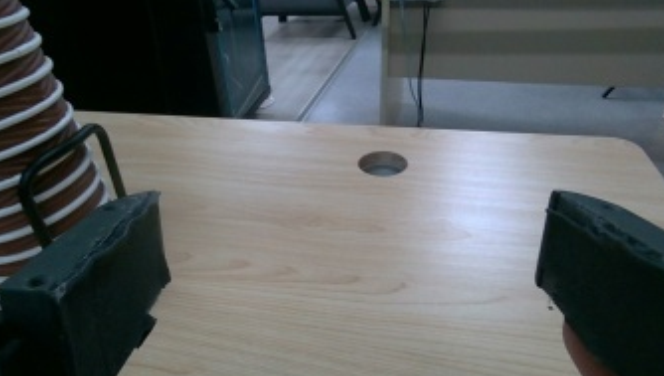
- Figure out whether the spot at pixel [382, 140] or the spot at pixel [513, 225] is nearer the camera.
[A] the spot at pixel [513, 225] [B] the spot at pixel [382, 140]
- [A]
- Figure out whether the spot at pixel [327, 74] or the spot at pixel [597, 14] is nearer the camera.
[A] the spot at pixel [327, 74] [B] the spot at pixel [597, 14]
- [B]
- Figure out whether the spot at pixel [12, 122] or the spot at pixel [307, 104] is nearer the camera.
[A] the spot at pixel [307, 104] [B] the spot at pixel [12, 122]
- [B]
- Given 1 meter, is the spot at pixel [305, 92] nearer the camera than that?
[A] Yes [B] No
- [B]
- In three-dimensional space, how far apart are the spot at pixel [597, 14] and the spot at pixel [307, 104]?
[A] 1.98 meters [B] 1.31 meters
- [B]
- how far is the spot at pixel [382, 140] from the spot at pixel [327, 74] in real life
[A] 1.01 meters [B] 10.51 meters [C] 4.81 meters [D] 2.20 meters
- [D]
